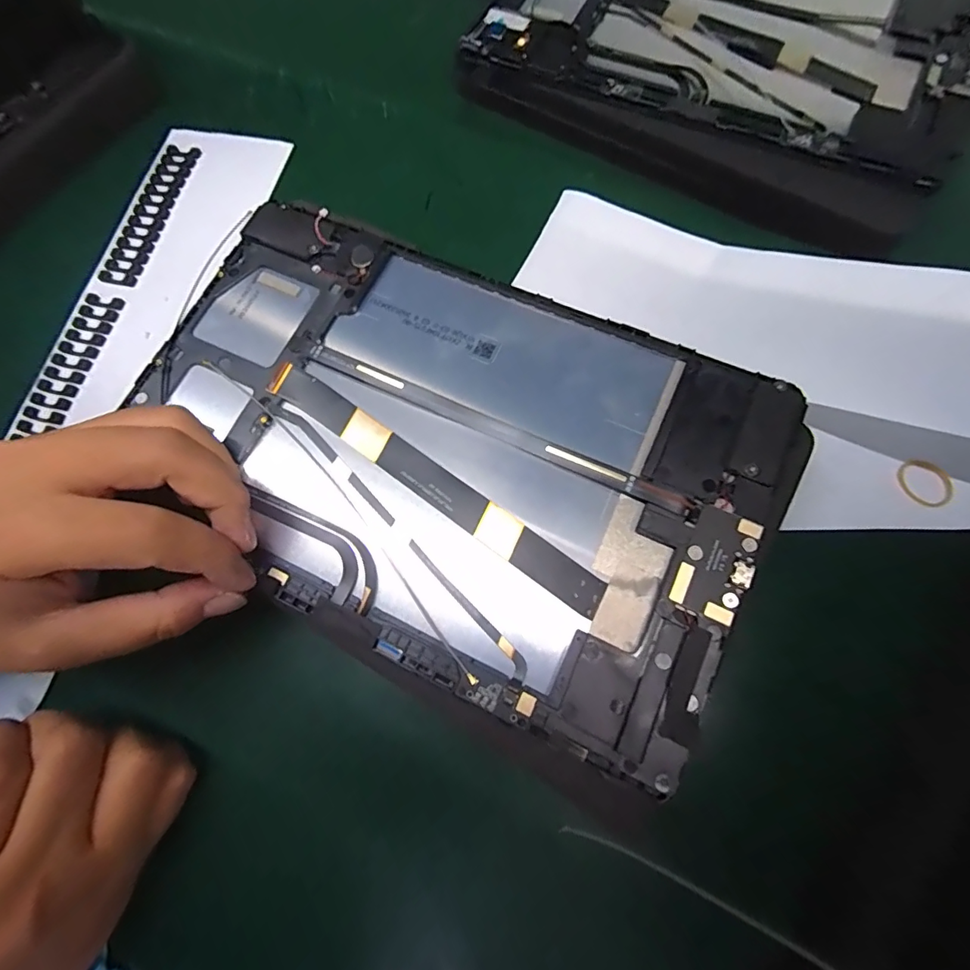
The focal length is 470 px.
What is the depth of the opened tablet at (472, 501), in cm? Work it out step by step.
Endpoints: (152, 362), (744, 600)
Physical size ≈ 23.9 cm
Size in the image = √((744 - 152)² + (600 - 362)²) = 638 px
Distance = focal length × physical size / size in the image = 470 × 23.9 / 638 = 17.6 cm
